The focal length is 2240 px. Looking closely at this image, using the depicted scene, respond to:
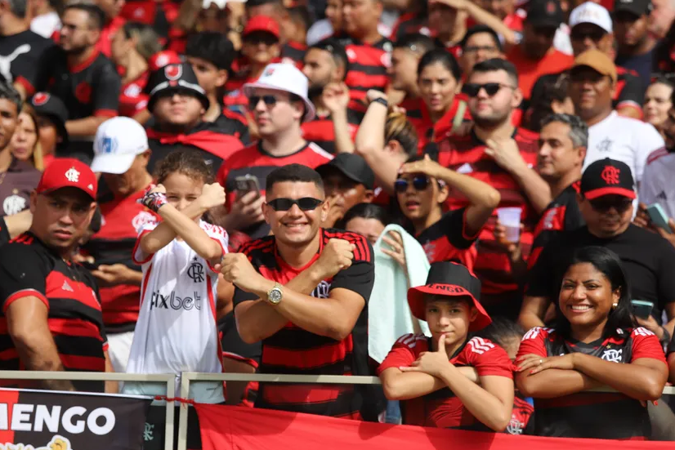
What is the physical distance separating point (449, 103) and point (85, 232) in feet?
15.8

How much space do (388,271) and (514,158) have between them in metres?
2.85

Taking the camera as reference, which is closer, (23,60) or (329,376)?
(329,376)

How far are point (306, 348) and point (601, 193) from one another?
9.24 ft

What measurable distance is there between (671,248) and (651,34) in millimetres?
9087

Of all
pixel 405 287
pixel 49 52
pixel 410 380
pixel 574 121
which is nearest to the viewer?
pixel 410 380

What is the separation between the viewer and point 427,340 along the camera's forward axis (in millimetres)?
11334

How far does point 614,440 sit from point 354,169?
465cm

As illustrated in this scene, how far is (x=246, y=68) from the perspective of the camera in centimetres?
2179

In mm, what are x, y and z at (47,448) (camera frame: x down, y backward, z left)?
(1102, -10998, 1426)

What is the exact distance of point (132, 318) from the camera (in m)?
14.8

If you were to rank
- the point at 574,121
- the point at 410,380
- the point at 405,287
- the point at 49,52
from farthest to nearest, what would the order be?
the point at 49,52
the point at 574,121
the point at 405,287
the point at 410,380

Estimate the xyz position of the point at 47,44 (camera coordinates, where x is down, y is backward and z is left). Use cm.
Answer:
(-170, -2104, 273)

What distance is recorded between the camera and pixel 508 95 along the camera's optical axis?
16.3 m

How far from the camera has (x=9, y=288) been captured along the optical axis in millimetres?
12266

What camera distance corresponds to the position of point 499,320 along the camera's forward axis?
1345 cm

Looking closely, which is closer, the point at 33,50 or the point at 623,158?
the point at 623,158

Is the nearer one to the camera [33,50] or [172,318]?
[172,318]

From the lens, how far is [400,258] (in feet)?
42.6

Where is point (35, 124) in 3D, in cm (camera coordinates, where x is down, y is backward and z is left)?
(-78, -1728, 233)

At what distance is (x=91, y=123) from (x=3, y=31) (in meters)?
2.20

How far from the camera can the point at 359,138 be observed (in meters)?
16.4

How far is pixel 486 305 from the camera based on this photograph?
15.2m
